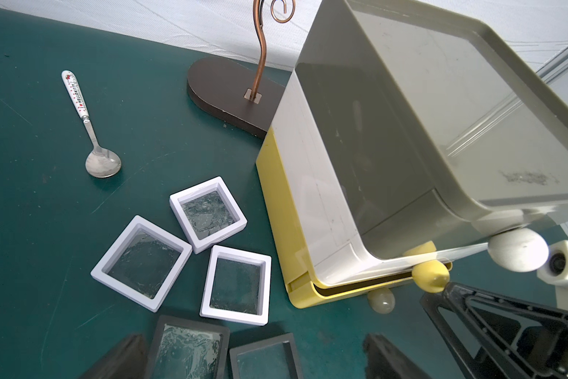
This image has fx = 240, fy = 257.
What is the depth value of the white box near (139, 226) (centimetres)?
26.2 centimetres
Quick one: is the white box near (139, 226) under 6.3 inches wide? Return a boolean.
True
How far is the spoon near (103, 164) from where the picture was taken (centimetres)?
28.0 centimetres
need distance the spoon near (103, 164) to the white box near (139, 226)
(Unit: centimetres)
8.4 centimetres
